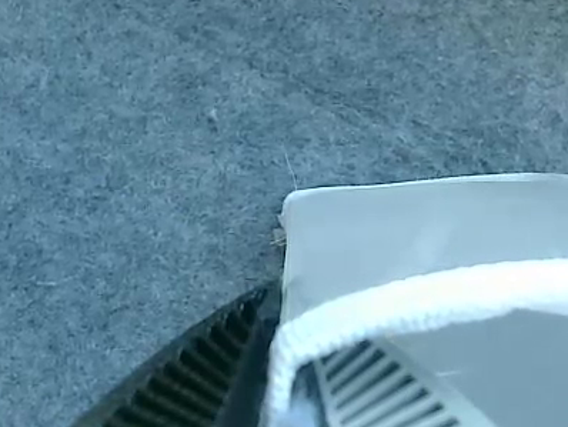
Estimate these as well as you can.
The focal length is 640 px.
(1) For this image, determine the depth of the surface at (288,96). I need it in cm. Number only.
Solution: 25.6
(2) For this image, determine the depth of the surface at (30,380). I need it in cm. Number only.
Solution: 24.2
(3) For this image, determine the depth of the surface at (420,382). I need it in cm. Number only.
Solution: 10.1
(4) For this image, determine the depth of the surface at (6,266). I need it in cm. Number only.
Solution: 24.9
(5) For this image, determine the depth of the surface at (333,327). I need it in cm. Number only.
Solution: 11.0
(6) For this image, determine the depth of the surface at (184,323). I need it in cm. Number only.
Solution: 24.4
